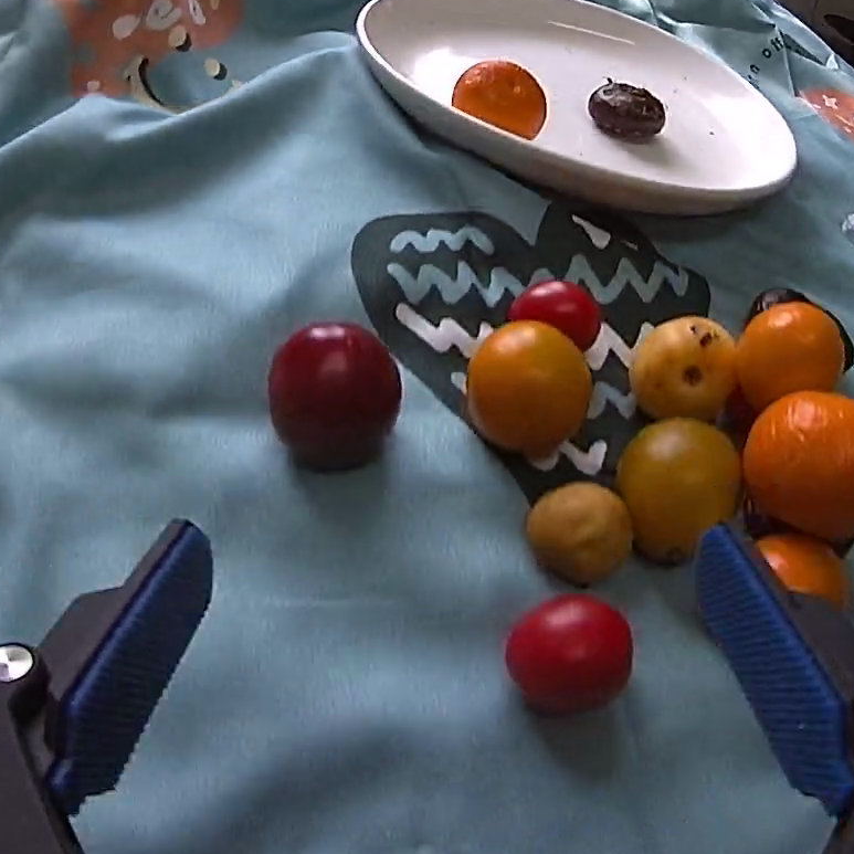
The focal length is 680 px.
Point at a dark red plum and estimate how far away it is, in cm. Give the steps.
Location: (334, 393)
Opposite edges: (329, 323), (342, 470)
Apparent size = √((342 − 329)² + (470 − 323)²) = 148 px
True size ≈ 4.1 cm
Distance from the camera = focal length × true size / apparent size = 680 × 4.1 / 148 = 18.8 cm
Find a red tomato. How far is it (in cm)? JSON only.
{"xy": [567, 651], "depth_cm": 14.3}
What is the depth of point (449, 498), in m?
0.190
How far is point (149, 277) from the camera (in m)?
0.217
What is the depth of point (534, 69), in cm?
39.3
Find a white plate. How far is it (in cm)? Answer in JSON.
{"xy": [728, 157], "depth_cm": 36.3}
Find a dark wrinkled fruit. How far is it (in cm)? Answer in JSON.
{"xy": [626, 109], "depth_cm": 33.7}
